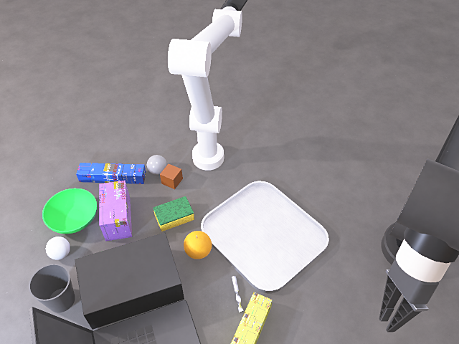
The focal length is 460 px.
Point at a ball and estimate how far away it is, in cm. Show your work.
Pixel: (156, 164)
Opposite edges: (150, 172), (161, 156)
Size in pixels = sqrt((161 - 150)^2 + (172 - 156)^2) = 19 px
True size: about 5.4 cm
Depth = focal length * true size / size in pixels = 460 * 5.4 / 19 = 130.7 cm
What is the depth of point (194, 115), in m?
1.192
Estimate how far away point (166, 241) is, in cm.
109.5
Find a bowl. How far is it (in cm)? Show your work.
Pixel: (69, 211)
Opposite edges: (69, 189), (69, 233)
Size in pixels = 233 - 189 = 44 px
True size: about 12.3 cm
Depth = focal length * true size / size in pixels = 460 * 12.3 / 44 = 128.6 cm
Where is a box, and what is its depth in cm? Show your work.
Pixel: (111, 173)
Opposite edges: (77, 172), (145, 174)
Size in pixels = sqrt((145 - 77)^2 + (174 - 172)^2) = 68 px
True size: about 19.1 cm
Depth = focal length * true size / size in pixels = 460 * 19.1 / 68 = 129.2 cm
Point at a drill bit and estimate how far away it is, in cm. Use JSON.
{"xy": [237, 292], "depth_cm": 108.9}
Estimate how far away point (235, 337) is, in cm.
99.4
